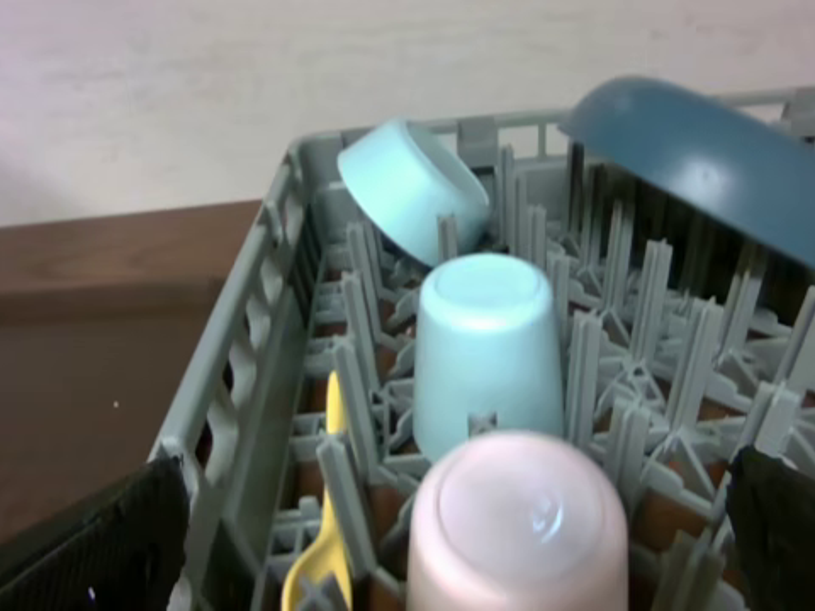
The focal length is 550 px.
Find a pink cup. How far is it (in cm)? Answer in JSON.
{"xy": [517, 523], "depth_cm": 14.1}
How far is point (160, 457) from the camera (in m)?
0.18
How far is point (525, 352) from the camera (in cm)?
22.1
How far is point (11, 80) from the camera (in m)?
0.51
